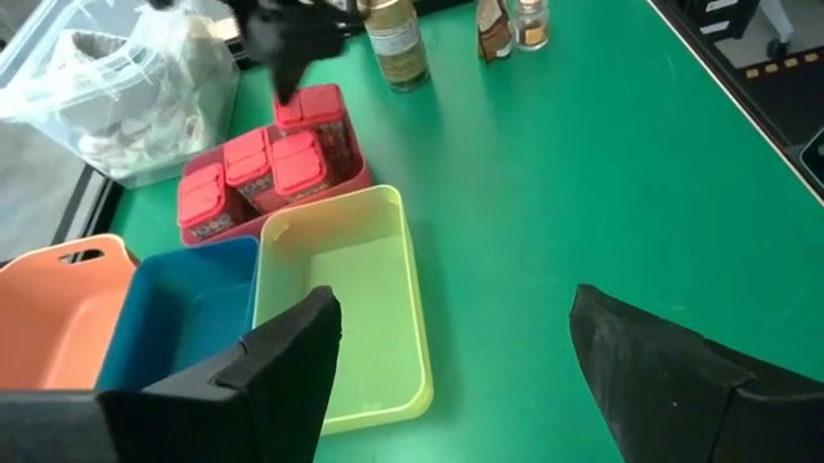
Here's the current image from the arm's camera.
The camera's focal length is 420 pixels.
So in this frame, is the gripper off to the left or the right of the pink tray @ x=358, y=181?

right

To widen the gripper's gap from the lid @ x=245, y=158, is a move to the left or to the right needed?

right

